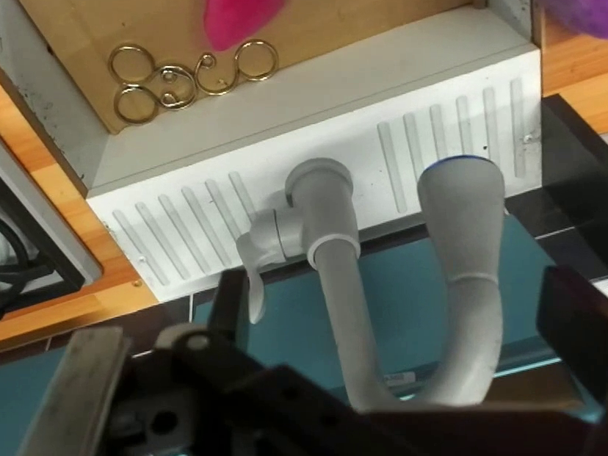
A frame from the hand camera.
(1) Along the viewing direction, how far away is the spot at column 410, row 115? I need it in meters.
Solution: 0.360
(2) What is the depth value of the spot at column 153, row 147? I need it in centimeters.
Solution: 41.9
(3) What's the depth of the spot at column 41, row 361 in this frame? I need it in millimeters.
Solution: 393
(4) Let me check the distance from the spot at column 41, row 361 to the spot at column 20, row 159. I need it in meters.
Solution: 0.148
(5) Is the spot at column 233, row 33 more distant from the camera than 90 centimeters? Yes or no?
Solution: no
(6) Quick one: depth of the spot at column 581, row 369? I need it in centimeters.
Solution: 13.9
